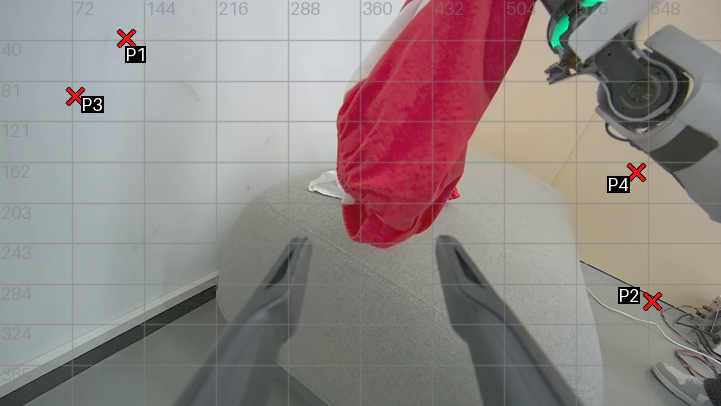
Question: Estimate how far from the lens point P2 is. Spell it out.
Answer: one hundred thirty-five centimetres

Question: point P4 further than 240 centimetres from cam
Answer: nope

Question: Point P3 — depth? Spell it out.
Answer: thirty-three centimetres

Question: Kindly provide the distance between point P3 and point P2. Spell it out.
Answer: two hundred three centimetres

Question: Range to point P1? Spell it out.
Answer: thirty-five centimetres

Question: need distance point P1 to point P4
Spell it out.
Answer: one hundred seventy-three centimetres

